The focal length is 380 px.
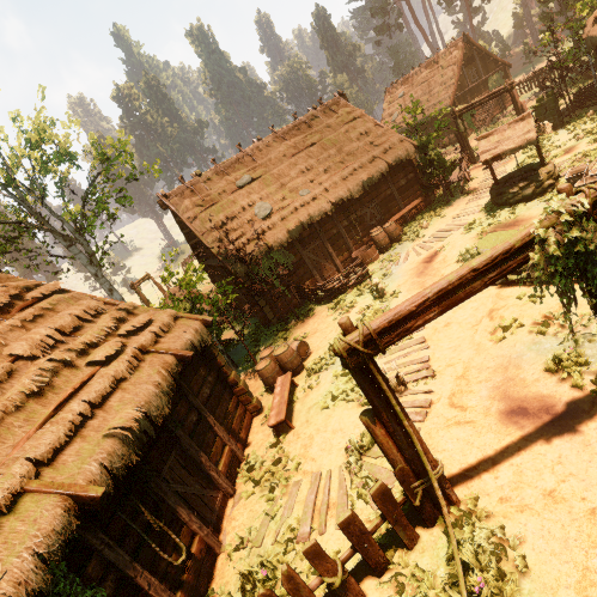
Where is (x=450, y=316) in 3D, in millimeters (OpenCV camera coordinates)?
(4580, 538, 11083)

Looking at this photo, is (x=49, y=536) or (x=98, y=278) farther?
(x=98, y=278)

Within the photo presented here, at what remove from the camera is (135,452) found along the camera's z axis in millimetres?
7525

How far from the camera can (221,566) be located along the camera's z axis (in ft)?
25.6

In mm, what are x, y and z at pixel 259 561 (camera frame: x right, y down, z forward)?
(-737, 5106, 7367)

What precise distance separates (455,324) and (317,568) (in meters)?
7.49

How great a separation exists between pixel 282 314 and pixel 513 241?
50.0 ft

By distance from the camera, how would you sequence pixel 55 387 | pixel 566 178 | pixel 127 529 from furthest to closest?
pixel 566 178 > pixel 55 387 > pixel 127 529

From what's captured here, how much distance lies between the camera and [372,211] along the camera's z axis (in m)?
20.9

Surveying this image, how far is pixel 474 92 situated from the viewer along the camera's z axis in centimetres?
3573

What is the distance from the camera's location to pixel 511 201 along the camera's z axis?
48.4 feet

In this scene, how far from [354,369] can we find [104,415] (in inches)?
204

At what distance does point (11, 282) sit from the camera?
10.8 metres

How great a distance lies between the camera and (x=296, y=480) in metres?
8.67

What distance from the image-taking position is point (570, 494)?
5.17 meters

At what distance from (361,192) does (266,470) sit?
15011 mm

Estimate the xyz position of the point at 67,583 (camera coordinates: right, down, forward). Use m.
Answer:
(-3.16, 3.94, 5.48)

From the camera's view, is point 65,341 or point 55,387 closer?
point 55,387

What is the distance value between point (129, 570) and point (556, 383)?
26.6 feet

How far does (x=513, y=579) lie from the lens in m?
4.58

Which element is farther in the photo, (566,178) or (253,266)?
(253,266)

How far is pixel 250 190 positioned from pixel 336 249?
5347 mm

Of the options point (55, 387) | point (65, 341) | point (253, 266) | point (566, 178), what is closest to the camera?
point (55, 387)
